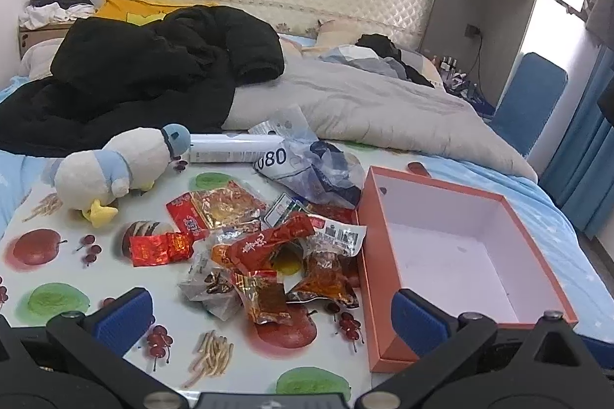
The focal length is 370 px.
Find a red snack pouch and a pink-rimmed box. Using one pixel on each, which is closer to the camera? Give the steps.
Red snack pouch: at (249, 253), depth ≈ 53.4 cm
Pink-rimmed box: at (456, 244), depth ≈ 68.0 cm
Comparison: 53.4 < 68.0
Closer to the camera: red snack pouch
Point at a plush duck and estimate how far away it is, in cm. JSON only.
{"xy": [88, 180], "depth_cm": 52.0}
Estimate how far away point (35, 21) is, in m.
1.44
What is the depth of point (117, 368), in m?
0.07
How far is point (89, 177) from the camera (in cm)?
52.1
